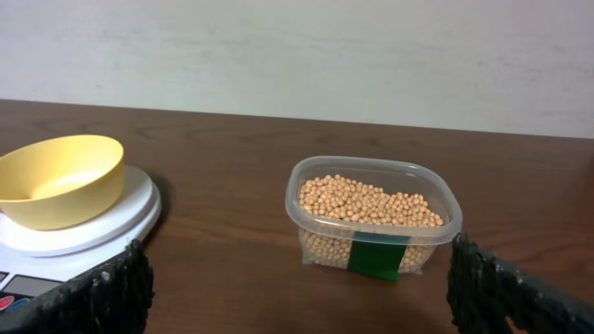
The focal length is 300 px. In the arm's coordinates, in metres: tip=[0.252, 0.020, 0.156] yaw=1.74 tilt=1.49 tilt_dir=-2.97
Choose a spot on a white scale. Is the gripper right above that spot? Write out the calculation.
White scale: at (88, 235)
Going straight down, the gripper lands: below the picture
Offset right in the picture ≈ -0.188 m
Offset up in the picture ≈ 0.140 m
Picture right, in the arm's axes = (cos(yaw), sin(yaw)) = (cos(1.74), sin(1.74)) = (-0.168, 0.986)
Picture up, in the arm's axes = (-sin(yaw), cos(yaw)) = (-0.986, -0.168)
Move = offset right × picture right + offset up × picture up = -0.188 × (-0.168, 0.986) + 0.140 × (-0.986, -0.168) = (-0.106, -0.209) m
Goal = tip + move = (0.252, 0.020) + (-0.106, -0.209) = (0.146, -0.189) m
Distance to move = √((-0.106)² + (-0.209)²) = 0.234 m
Lined up (within 0.02 m)? 0.234 ≥ 0.02, so no
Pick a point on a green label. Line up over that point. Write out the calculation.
Green label: at (378, 258)
Going straight down, the gripper lands: below the picture
Offset right in the picture ≈ 0.076 m
Offset up in the picture ≈ 0.131 m
Picture right, in the arm's axes = (cos(yaw), sin(yaw)) = (cos(1.74), sin(1.74)) = (-0.168, 0.986)
Picture up, in the arm's axes = (-sin(yaw), cos(yaw)) = (-0.986, -0.168)
Move = offset right × picture right + offset up × picture up = 0.076 × (-0.168, 0.986) + 0.131 × (-0.986, -0.168) = (-0.142, 0.053) m
Goal = tip + move = (0.252, 0.020) + (-0.142, 0.053) = (0.110, 0.073) m
Distance to move = √((-0.142)² + 0.053²) = 0.152 m
Lined up already (within 0.02 m)? 0.152 ≥ 0.02, so no
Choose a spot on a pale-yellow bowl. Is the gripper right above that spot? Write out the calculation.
Pale-yellow bowl: at (61, 178)
Going straight down, the gripper lands: below the picture
Offset right in the picture ≈ -0.256 m
Offset up in the picture ≈ 0.210 m
Picture right, in the arm's axes = (cos(yaw), sin(yaw)) = (cos(1.74), sin(1.74)) = (-0.168, 0.986)
Picture up, in the arm's axes = (-sin(yaw), cos(yaw)) = (-0.986, -0.168)
Move = offset right × picture right + offset up × picture up = -0.256 × (-0.168, 0.986) + 0.210 × (-0.986, -0.168) = (-0.164, -0.288) m
Goal = tip + move = (0.252, 0.020) + (-0.164, -0.288) = (0.088, -0.268) m
Distance to move = √((-0.164)² + (-0.288)²) = 0.331 m
Lined up (within 0.02 m)? 0.331 ≥ 0.02, so no
